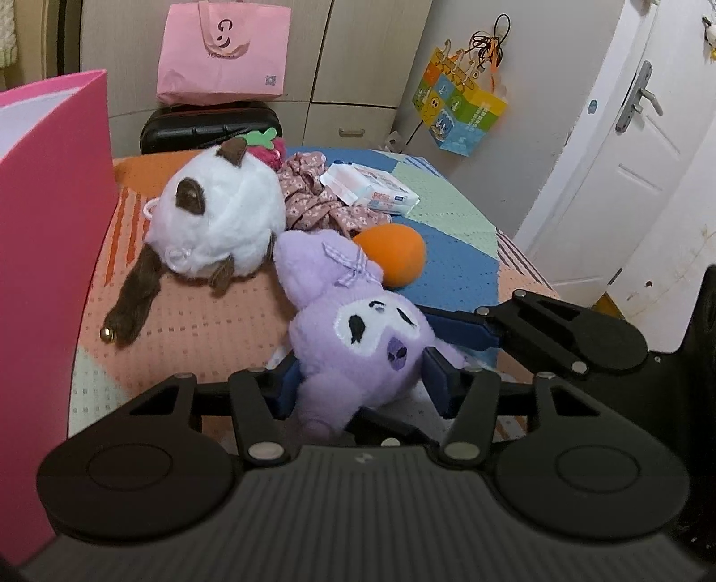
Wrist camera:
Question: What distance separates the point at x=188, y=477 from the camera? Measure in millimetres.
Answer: Roughly 48 mm.

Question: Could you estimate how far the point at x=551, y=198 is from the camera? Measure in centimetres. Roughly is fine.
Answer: Roughly 70 cm.

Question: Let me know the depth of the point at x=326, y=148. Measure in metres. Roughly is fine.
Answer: Roughly 0.36 m.

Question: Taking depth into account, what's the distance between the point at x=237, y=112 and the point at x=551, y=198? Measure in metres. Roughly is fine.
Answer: Roughly 0.79 m.

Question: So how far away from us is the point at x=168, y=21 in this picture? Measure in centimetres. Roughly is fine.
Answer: Roughly 50 cm.

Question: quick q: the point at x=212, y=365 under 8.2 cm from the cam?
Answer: Nope.

